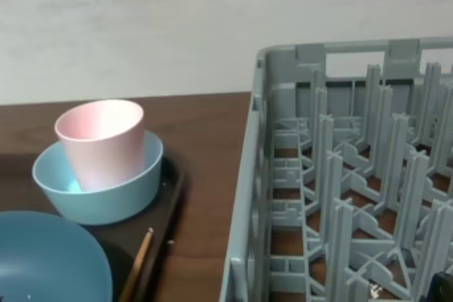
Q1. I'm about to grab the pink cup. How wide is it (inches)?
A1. About 2.6 inches.

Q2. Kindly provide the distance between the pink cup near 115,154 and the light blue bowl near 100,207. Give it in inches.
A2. approx 1.9 inches

